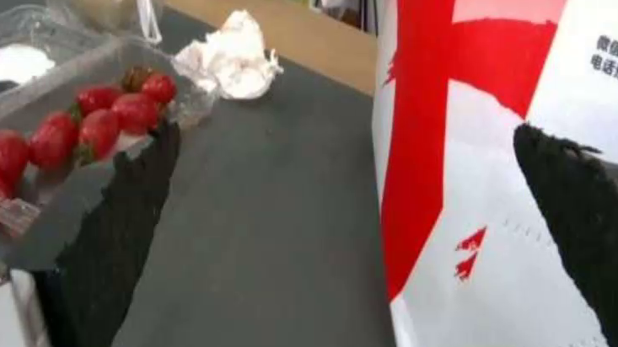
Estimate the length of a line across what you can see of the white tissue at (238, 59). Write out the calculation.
Actual span ≈ 7.8 cm
Endpoints: (202, 86), (263, 42)
Apparent span = sqrt((263 - 202)^2 + (86 - 42)^2) = 75 px
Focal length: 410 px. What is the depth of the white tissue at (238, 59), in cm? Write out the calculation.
Distance = focal length * actual span / apparent span = 410 * 7.8 / 75 = 42.6 cm
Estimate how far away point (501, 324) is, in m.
0.20
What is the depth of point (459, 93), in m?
0.20
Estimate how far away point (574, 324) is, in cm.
19.4
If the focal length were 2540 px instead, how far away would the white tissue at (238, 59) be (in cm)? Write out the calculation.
Distance = focal length * actual span / apparent span = 2540 * 7.8 / 75 = 264.2 cm
